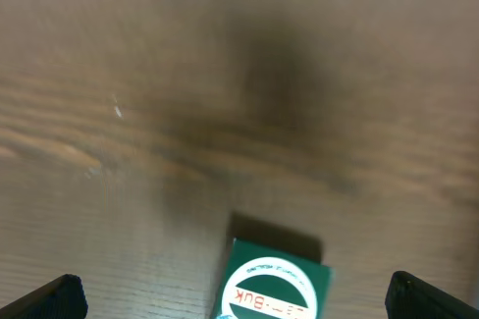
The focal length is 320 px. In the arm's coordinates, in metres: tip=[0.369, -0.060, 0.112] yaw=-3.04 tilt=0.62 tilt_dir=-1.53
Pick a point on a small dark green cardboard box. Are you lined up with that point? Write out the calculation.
Small dark green cardboard box: at (266, 317)
Where the gripper would land if lowered vertically: (218, 255)
Error right in the image ≈ 0.029 m
Error up in the image ≈ -0.033 m
Image right, in the arm's axes = (cos(yaw), sin(yaw)) = (cos(-3.04), sin(-3.04)) = (-0.995, -0.101)
Image up, in the arm's axes = (-sin(yaw), cos(yaw)) = (0.101, -0.995)
Move = error right * image right + error up * image up = 0.029 * (-0.995, -0.101) + (-0.033) * (0.101, -0.995) = (-0.032, 0.030) m
New position = tip + move = (0.369, -0.060) + (-0.032, 0.030) = (0.337, -0.030) m
Length of the move = sqrt((-0.032)^2 + 0.030^2) = 0.044 m
Lined up (within 0.02 m)? 0.044 >= 0.02, so no
